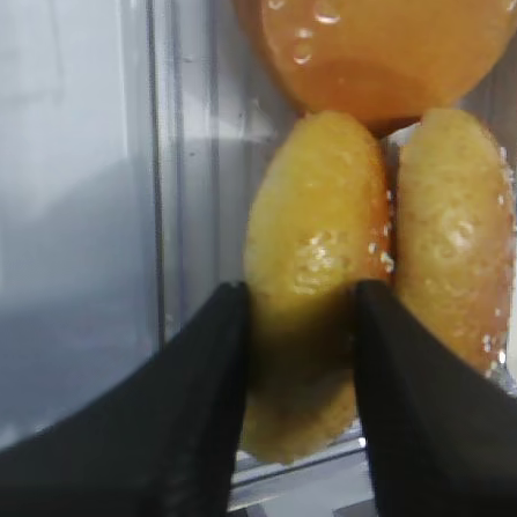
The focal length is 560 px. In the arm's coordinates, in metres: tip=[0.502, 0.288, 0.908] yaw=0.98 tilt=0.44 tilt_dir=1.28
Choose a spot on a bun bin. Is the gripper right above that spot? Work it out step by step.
Bun bin: at (161, 193)
Going straight down, the gripper lands at: (300, 343)
Error right in the picture ≈ -0.013 m
Error up in the picture ≈ 0.019 m
Picture right, in the arm's axes = (cos(yaw), sin(yaw)) = (cos(0.98), sin(0.98)) = (0.557, 0.830)
Picture up, in the arm's axes = (-sin(yaw), cos(yaw)) = (-0.830, 0.557)
Move = error right × picture right + error up × picture up = -0.013 × (0.557, 0.830) + 0.019 × (-0.830, 0.557) = (-0.023, 0.000) m
Target = tip + move = (0.502, 0.288) + (-0.023, 0.000) = (0.479, 0.288) m
Length of the move = √((-0.023)² + 0.000²) = 0.023 m
Lined up (within 0.02 m)? 0.023 ≥ 0.02, so no
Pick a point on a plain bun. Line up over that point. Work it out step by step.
Plain bun: at (381, 31)
Going straight down, the gripper lands at: (300, 343)
Error right in the picture ≈ 0.046 m
Error up in the picture ≈ 0.067 m
Picture right, in the arm's axes = (cos(yaw), sin(yaw)) = (cos(0.98), sin(0.98)) = (0.557, 0.830)
Picture up, in the arm's axes = (-sin(yaw), cos(yaw)) = (-0.830, 0.557)
Move = error right × picture right + error up × picture up = 0.046 × (0.557, 0.830) + 0.067 × (-0.830, 0.557) = (-0.030, 0.075) m
Target = tip + move = (0.502, 0.288) + (-0.030, 0.075) = (0.472, 0.363) m
Length of the move = √((-0.030)² + 0.075²) = 0.081 m
Lined up before moving (within 0.02 m)? 0.081 ≥ 0.02, so no
